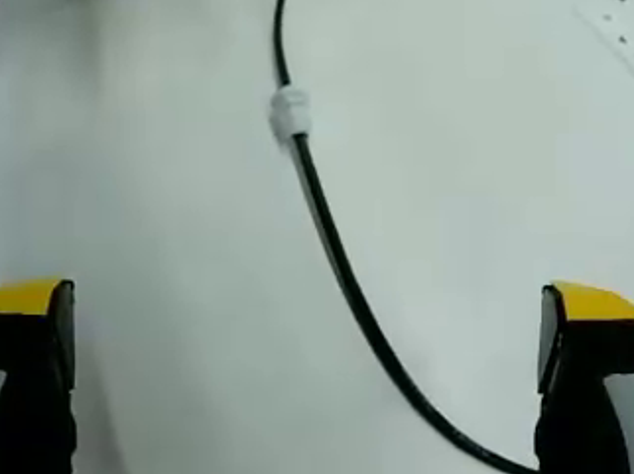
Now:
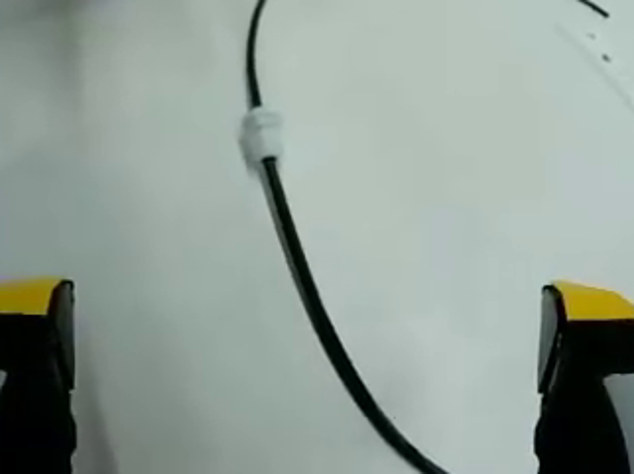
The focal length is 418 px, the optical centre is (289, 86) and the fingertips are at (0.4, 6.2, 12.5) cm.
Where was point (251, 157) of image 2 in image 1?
[282, 134]
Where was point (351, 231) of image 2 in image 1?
[380, 205]
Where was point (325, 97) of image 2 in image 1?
[352, 76]
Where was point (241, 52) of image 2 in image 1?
[267, 32]
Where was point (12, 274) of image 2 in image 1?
[23, 271]
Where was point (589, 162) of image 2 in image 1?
[606, 143]
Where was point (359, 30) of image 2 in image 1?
[383, 11]
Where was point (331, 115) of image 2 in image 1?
[358, 93]
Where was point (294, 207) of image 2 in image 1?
[324, 182]
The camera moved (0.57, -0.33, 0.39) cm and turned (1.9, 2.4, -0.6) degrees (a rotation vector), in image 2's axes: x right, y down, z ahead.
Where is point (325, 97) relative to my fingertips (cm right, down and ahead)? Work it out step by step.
Same point in image 1: (352, 76)
Lens distortion: small
Without the rotation = (352, 76) rotated by (-1.9, -2.4, 0.6) degrees = (334, 90)
Parallax in x = 334 − 325 = 9 px, too small to triangulate
Estimated depth ≈ 27.9 cm
Right of the camera = (x − centre x) × depth ÷ focal length = (325 − 289) × 27.9 ÷ 418 = 2.4 cm
Down from the camera = (y − centre y) × depth ÷ focal length = (97 − 86) × 27.9 ÷ 418 = 0.7 cm
From the fingertips = (right, down, depth) − fingertips = (2.4, 0.7, 27.9) − (0.4, 6.2, 12.5) = (2.0, -5.5, 15.4) cm
Would closing now pinch that exact spot? no
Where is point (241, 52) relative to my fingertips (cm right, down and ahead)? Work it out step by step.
Same point in image 1: (267, 32)
Lens distortion: small
Without the rotation = (267, 32) rotated by (-1.9, -2.4, 0.6) degrees = (250, 46)
Parallax in x = 250 − 241 = 9 px, too small to triangulate
Estimated depth ≈ 30.9 cm
Right of the camera = (x − centre x) × depth ÷ focal length = (241 − 289) × 30.9 ÷ 418 = -3.5 cm
Down from the camera = (y − centre y) × depth ÷ focal length = (52 − 86) × 30.9 ÷ 418 = -2.5 cm
From the fingertips = (right, down, depth) − fingertips = (-3.5, -2.5, 30.9) − (0.4, 6.2, 12.5) = (-3.9, -8.7, 18.4) cm
Would closing now pinch that exact spot? no
